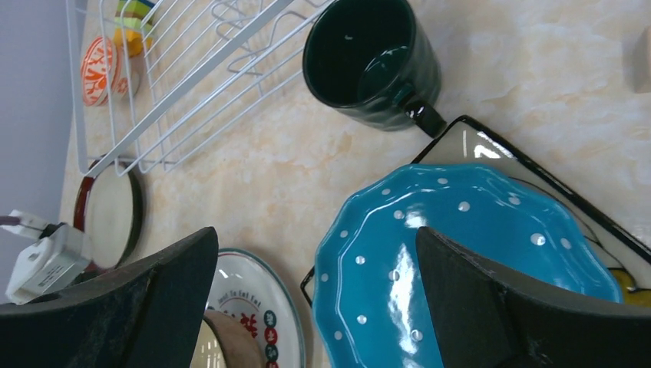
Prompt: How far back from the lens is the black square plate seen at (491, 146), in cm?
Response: 23.5 centimetres

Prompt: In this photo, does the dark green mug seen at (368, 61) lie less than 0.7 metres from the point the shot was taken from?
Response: Yep

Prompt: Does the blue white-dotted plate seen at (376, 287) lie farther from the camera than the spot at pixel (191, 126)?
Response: Nope

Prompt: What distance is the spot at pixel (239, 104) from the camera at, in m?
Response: 0.416 metres

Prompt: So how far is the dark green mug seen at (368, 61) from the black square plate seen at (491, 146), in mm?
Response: 136 millimetres

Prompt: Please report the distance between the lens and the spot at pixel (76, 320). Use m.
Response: 0.063 metres

